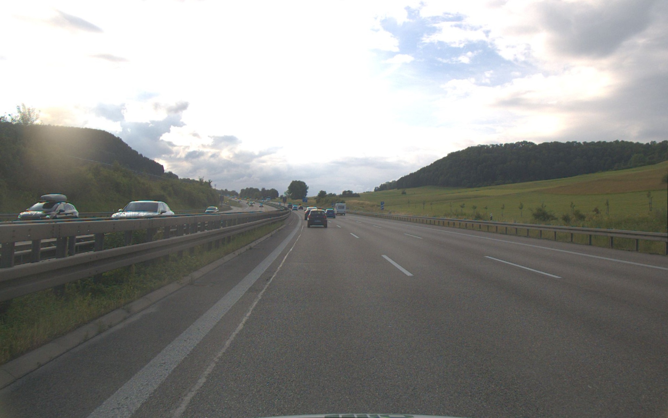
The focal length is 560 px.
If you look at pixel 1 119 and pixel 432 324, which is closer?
pixel 432 324

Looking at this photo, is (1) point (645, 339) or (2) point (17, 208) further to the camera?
(2) point (17, 208)

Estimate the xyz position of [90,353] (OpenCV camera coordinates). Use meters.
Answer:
(-2.60, 1.47, 5.87)

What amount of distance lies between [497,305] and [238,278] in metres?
5.76

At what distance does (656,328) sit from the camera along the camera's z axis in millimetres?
7367

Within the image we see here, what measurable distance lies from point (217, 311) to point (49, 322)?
2.49 m

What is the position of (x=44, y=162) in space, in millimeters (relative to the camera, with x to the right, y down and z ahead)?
(-30691, -4220, 58433)

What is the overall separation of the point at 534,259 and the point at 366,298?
973 centimetres

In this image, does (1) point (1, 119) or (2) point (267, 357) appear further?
(1) point (1, 119)

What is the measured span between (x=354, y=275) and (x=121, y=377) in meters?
8.40

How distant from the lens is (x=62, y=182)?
58.6m

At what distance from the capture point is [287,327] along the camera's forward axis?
23.7 feet

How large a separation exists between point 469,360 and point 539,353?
2.73 feet

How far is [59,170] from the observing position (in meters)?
62.5

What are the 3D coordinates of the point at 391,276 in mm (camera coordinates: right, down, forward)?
(1191, 1553, 12854)

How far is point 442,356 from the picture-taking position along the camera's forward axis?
5943 mm

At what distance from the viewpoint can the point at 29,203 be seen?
5206 centimetres

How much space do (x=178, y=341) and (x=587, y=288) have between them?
27.2 ft

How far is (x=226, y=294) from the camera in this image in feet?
32.2

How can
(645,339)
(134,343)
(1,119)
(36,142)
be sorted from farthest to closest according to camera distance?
(36,142)
(1,119)
(645,339)
(134,343)

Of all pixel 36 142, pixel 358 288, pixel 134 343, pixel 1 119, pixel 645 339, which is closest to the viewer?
pixel 134 343

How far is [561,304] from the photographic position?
9.19 metres

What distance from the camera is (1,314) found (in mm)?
6215
